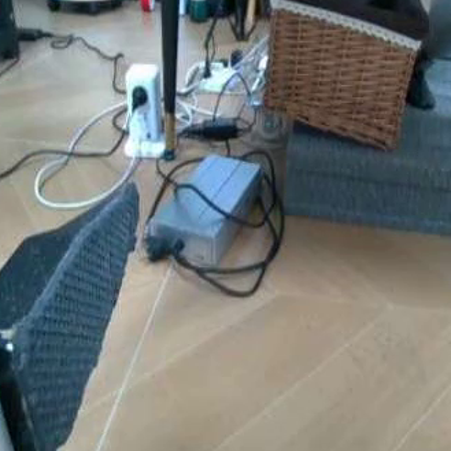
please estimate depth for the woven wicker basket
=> About 89.6 cm
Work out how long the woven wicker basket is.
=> About 27.8 cm
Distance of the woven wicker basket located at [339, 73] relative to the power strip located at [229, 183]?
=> About 28.0 cm
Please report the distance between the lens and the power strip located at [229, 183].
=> About 92.6 cm
